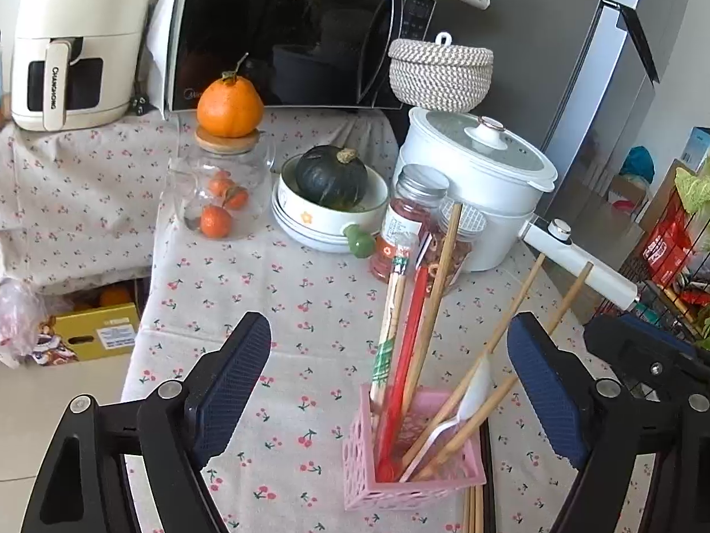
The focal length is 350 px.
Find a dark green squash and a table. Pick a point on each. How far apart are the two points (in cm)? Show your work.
Dark green squash: pixel (330, 177), depth ≈ 43.6 cm
Table: pixel (299, 294), depth ≈ 39.0 cm
Offset in the image plane ≈ 14.3 cm
Depth offset = 43.6 - 39.0 = 4.6 cm
Straight-line distance = √(offset in the image plane² + depth offset²) = √(14.3² + 4.6²) = 15.0 cm
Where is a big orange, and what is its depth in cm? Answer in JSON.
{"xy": [229, 105], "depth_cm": 34.6}
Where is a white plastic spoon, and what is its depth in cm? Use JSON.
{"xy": [474, 391], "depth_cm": 19.6}
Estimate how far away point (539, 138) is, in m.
0.676
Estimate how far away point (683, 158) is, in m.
0.969
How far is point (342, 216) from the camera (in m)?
0.416
